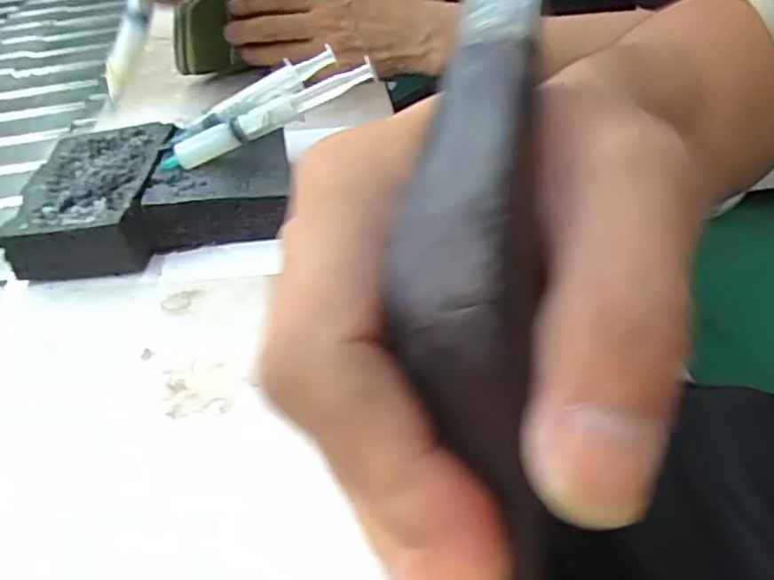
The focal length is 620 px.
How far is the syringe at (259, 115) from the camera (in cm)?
37.5
